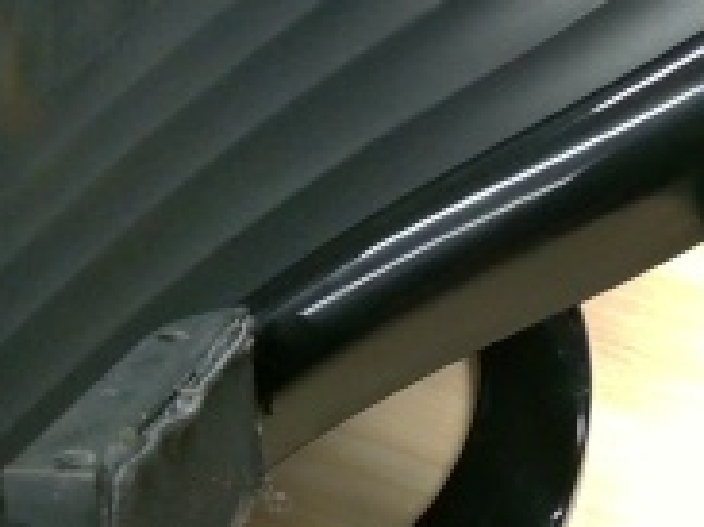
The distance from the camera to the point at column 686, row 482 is 10 inches.
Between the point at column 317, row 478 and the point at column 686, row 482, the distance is 5 inches.
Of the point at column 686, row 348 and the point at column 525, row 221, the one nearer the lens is the point at column 525, row 221.
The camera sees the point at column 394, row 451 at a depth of 11 inches.
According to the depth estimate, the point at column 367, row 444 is 11 inches from the camera.
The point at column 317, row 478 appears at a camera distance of 11 inches.
